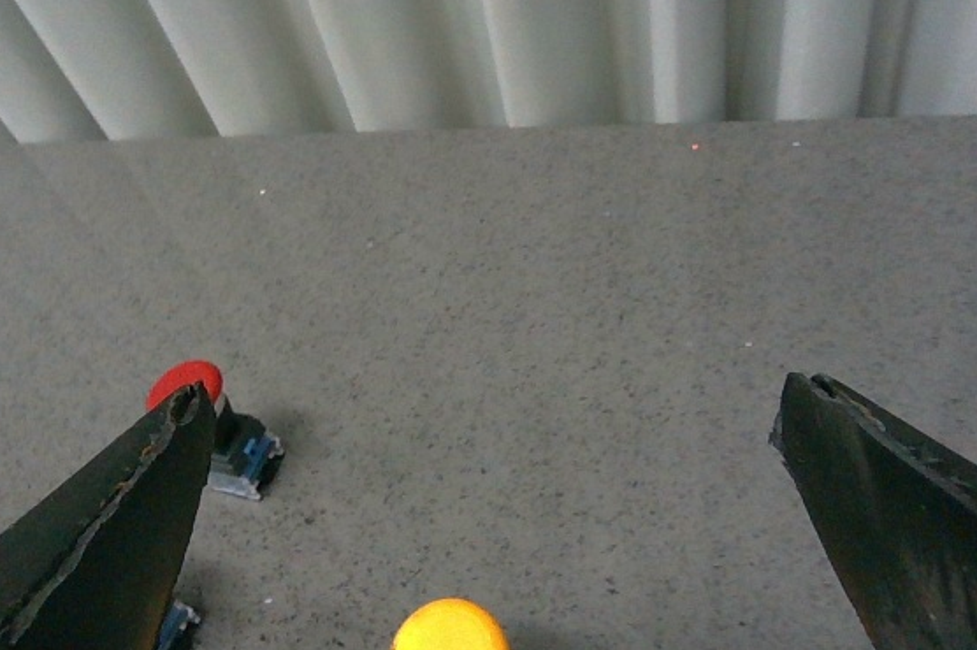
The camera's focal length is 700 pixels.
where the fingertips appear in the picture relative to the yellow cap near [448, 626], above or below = Above.
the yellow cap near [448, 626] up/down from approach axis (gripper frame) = Down by 15 cm.
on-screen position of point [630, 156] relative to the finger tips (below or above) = Above.
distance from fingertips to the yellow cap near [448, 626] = 16 cm.
